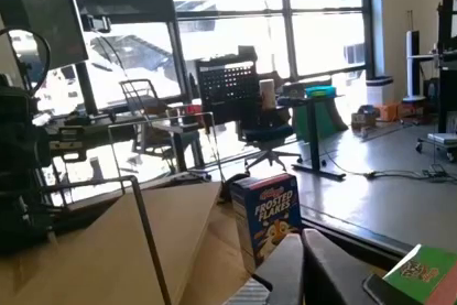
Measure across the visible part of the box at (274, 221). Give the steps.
Actual span ~ 7.9 cm
Edge pixels: (238, 227), (301, 218)
Apparent span = sqrt((301 - 238)**2 + (227 - 218)**2) = 64 px
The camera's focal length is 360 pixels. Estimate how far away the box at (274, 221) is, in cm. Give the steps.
Distance from the camera = focal length * actual span / apparent span = 360 * 7.9 / 64 = 44.4 cm
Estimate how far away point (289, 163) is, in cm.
394.5
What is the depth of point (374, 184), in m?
3.093
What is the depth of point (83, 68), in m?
1.392
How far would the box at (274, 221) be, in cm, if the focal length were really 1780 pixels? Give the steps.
Distance from the camera = focal length * actual span / apparent span = 1780 * 7.9 / 64 = 219.7 cm
